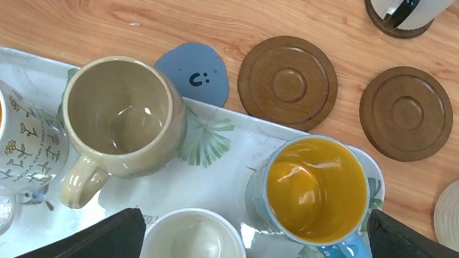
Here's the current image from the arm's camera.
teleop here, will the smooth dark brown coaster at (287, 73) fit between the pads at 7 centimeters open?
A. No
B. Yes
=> A
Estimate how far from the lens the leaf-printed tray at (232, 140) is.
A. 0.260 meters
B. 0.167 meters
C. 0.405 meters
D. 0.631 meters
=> C
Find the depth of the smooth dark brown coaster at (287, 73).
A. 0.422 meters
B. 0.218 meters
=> A
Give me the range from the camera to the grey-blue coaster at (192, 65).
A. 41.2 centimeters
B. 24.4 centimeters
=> A
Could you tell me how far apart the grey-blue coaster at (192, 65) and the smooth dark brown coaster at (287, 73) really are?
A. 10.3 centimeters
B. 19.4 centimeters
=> A
